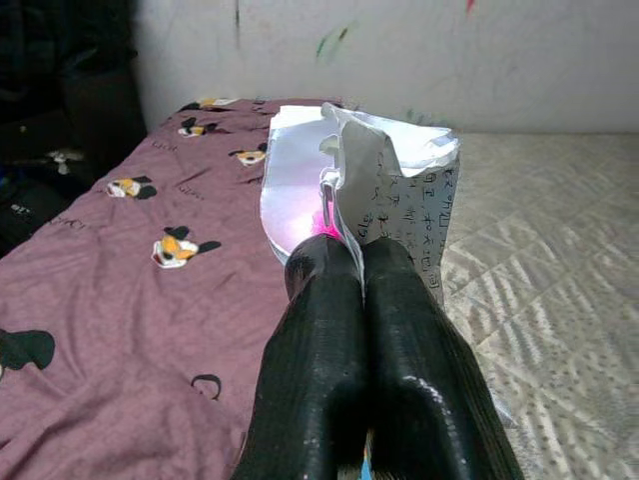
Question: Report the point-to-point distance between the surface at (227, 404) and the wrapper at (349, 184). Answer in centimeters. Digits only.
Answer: 45.3

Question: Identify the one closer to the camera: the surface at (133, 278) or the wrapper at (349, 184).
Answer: wrapper at (349, 184)

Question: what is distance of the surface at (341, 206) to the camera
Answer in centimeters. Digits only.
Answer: 10.2

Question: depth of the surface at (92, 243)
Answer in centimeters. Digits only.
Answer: 78.0

